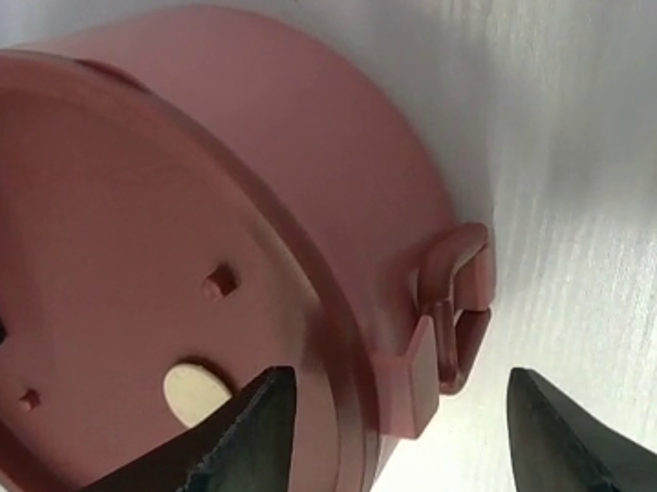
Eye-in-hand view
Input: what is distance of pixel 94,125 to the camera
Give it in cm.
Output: About 15.4 centimeters
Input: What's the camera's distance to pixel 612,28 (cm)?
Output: About 15.5 centimeters
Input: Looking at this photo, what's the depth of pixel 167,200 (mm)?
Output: About 154 millimeters
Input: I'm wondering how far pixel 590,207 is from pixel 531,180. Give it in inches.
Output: About 0.6 inches
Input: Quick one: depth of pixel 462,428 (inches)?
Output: About 8.8 inches
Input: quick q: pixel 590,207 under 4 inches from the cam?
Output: No
